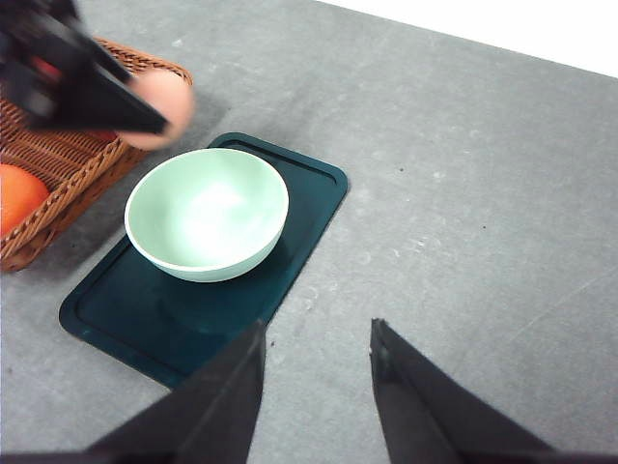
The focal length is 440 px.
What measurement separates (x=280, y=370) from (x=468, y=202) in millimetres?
257

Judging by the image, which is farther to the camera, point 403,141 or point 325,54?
point 325,54

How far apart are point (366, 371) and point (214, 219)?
0.646ft

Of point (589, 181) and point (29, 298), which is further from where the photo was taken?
point (589, 181)

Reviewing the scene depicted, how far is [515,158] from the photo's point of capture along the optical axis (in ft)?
1.626

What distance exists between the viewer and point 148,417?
0.076 metres

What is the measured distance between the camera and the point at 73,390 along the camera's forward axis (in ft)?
1.107

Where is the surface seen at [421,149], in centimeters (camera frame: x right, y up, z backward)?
(11.9, 9.3, -50.1)

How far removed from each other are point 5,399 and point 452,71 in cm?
60.0

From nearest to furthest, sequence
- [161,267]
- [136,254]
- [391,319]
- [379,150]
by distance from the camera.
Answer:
[161,267] → [391,319] → [136,254] → [379,150]

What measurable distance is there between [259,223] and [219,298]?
77 millimetres

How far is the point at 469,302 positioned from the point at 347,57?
382mm

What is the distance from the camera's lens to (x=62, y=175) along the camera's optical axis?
1.494 feet

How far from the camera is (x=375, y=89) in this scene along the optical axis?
563 millimetres

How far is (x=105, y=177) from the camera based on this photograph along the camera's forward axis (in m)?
0.429

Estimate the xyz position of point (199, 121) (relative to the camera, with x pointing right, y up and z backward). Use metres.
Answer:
(-0.140, 0.130, -0.520)

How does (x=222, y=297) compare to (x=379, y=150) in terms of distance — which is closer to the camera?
(x=222, y=297)

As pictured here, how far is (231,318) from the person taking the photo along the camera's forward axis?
371 mm

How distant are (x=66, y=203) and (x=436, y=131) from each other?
395 millimetres

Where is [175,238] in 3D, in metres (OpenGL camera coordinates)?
(-0.130, -0.007, -0.401)

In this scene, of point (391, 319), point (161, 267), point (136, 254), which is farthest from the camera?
point (136, 254)

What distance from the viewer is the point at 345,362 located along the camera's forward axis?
1.163 ft

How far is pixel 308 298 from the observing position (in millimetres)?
388
